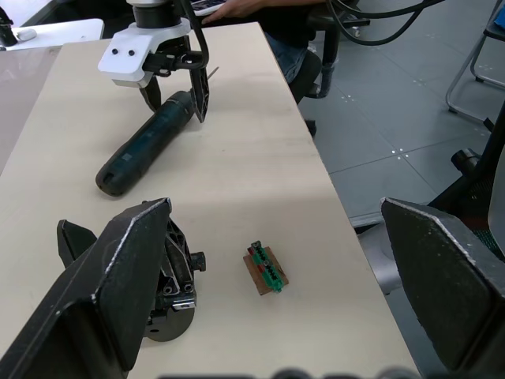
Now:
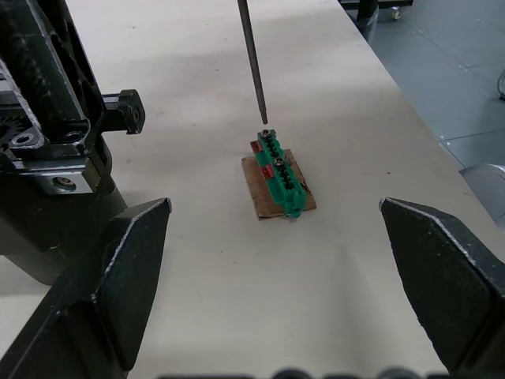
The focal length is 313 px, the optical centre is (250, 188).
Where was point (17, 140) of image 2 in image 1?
[165, 291]
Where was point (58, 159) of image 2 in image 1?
[182, 296]
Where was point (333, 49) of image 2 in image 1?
[295, 159]
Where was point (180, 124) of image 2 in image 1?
[207, 232]
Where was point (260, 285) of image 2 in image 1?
[265, 331]
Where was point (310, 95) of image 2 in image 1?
[282, 203]
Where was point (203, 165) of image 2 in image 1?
[226, 262]
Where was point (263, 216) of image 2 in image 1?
[262, 293]
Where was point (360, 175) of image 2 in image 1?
[311, 262]
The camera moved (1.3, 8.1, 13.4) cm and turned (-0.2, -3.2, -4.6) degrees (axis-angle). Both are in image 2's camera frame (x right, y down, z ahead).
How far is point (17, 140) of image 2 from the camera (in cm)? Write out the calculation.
In image 1: (165, 291)
Lens distortion: small
Without the rotation = (165, 291) rotated by (0.2, 3.2, 4.6) degrees = (176, 282)
Parallax in x = 176 - 17 = 159 px
Pixels from centre = 176 - 250 = -74 px
Depth = (focal length * move right - pixels from centre * move ahead) / parallax = (313 * 1.3 - (-74) * 13.4) / 159 = (406.9 - (-991.6)) / 159 = 1398.5 / 159 = 8.8 cm
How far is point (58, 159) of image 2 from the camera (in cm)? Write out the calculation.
In image 1: (182, 296)
Lens distortion: small
Without the rotation = (182, 296) rotated by (0.2, 3.2, 4.6) degrees = (192, 289)
Parallax in x = 192 - 58 = 134 px
Pixels from centre = 192 - 250 = -58 px
Depth = (focal length * move right - pixels from centre * move ahead) / parallax = (313 * 1.3 - (-58) * 13.4) / 134 = (406.9 - (-777.2)) / 134 = 1184.1 / 134 = 8.8 cm
